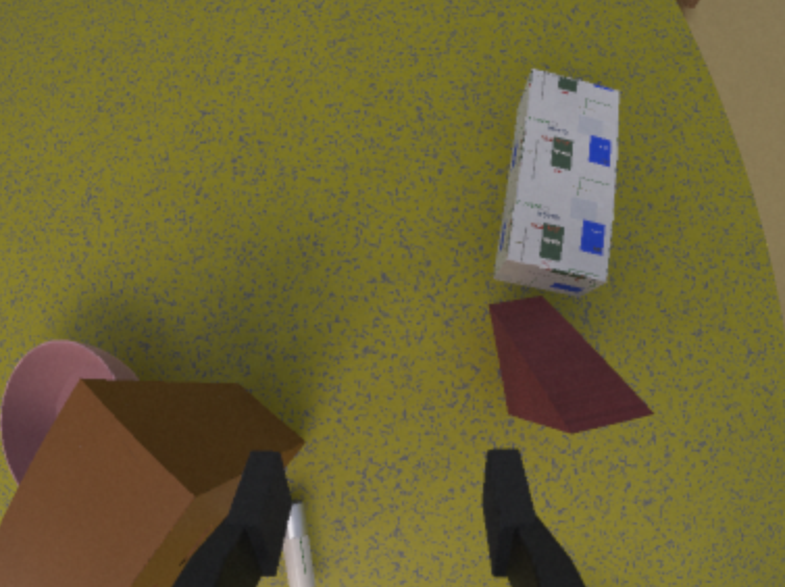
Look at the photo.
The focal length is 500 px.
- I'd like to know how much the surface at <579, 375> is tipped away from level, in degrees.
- About 62 deg.
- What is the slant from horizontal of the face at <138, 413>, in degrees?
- About 90 deg.
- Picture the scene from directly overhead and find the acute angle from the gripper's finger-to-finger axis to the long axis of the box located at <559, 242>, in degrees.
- About 78 deg.
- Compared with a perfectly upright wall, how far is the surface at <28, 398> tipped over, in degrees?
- About 9 deg.
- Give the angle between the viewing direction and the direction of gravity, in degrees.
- About 11 deg.
